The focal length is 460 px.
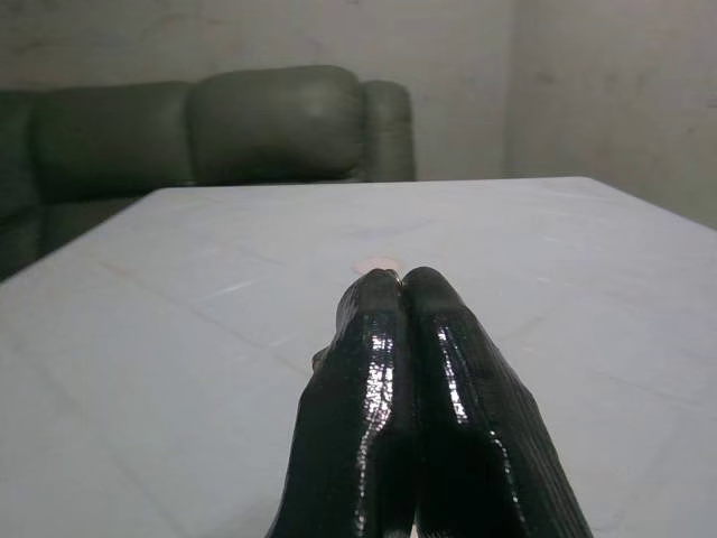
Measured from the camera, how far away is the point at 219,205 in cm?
83.8

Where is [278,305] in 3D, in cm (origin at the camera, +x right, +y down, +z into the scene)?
(-6.8, 3.7, 38.9)

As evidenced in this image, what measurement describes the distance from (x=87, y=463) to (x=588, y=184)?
808 mm

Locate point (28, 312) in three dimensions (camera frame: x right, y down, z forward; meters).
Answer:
(-0.288, 0.044, 0.398)

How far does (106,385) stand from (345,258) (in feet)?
0.821

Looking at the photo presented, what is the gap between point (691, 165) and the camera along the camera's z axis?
798 mm

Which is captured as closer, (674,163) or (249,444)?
(249,444)

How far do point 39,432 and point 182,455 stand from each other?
9.1 cm

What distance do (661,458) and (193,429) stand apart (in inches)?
9.47

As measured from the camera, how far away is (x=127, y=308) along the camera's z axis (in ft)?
1.298

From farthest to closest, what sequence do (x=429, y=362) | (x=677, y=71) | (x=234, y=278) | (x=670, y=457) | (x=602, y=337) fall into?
(x=677, y=71)
(x=234, y=278)
(x=602, y=337)
(x=670, y=457)
(x=429, y=362)

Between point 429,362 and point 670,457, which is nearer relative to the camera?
point 429,362

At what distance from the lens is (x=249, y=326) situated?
357mm

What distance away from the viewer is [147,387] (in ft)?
0.958

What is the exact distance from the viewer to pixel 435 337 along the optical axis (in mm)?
70

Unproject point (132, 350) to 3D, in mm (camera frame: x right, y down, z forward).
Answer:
(-166, 65, 334)

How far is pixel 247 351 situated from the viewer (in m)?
0.326

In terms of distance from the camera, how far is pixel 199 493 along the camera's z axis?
214 millimetres

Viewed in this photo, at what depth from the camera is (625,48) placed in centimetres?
92.4

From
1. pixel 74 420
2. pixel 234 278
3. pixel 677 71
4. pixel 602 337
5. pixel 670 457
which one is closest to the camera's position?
pixel 670 457

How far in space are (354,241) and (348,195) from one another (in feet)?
1.107

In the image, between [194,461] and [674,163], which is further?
[674,163]
